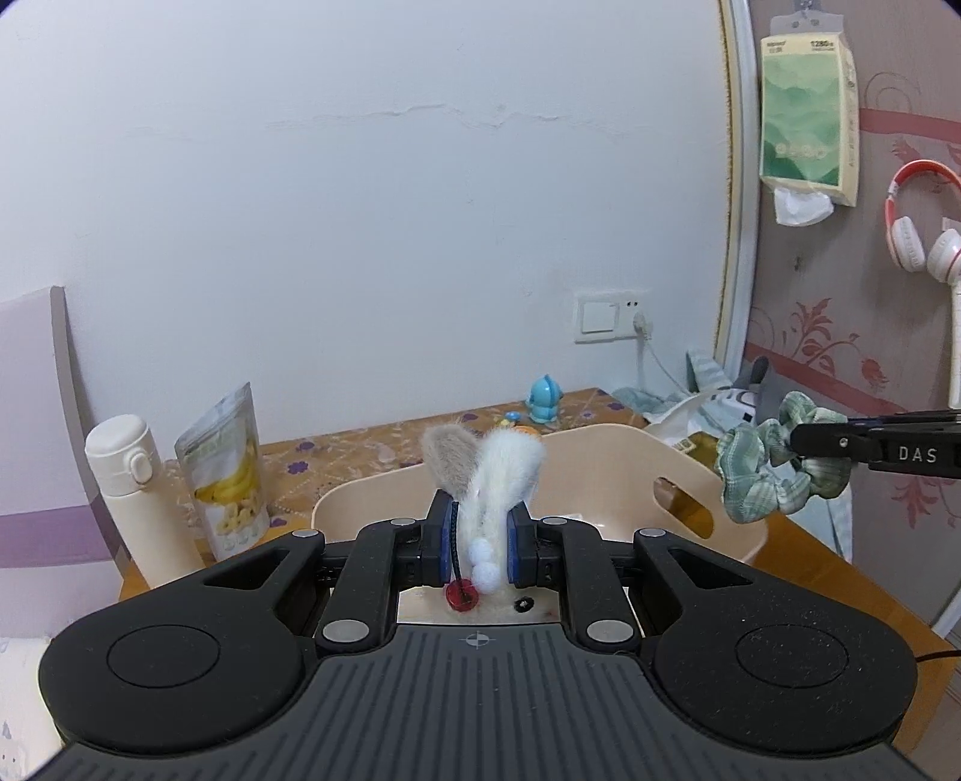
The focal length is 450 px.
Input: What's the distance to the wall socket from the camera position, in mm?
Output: about 754 millimeters
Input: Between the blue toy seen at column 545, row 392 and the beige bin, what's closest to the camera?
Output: the beige bin
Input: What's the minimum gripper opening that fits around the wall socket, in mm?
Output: about 87 millimeters
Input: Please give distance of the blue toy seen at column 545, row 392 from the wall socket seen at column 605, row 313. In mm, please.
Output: about 213 millimeters
